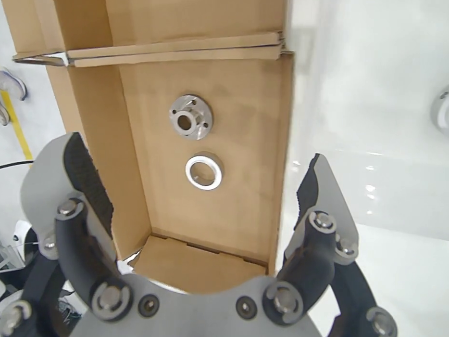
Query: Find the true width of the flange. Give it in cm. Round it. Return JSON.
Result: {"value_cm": 5}
